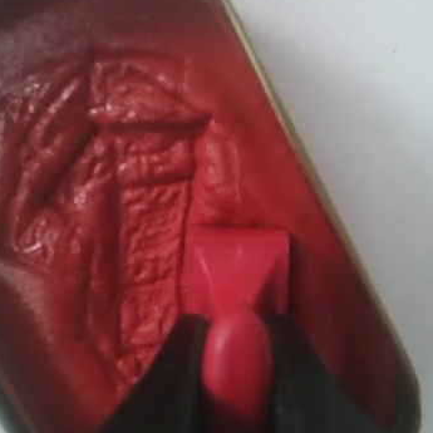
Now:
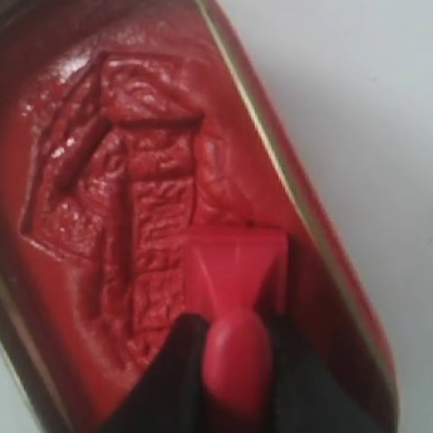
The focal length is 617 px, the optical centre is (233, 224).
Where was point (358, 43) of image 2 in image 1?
[377, 4]
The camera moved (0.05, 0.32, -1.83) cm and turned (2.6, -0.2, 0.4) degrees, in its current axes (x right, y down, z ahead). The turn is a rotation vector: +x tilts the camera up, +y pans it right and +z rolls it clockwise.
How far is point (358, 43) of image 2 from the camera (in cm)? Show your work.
Same point in image 1: (377, 4)
Lens distortion: small
Without the rotation = (377, 4) rotated by (-2.6, 0.2, -0.4) degrees = (376, 34)
Shift in x = 376 − 358 = 18 px
Pixels from centre = 376 − 233 = 143 px
Depth = (focal length × move right − pixels from centre × move ahead) / shift = (617 × 0.05 − 143 × (-1.83)) / 18 = (30.85 − (-261.69)) / 18 = 292.54 / 18 = 16.3 cm
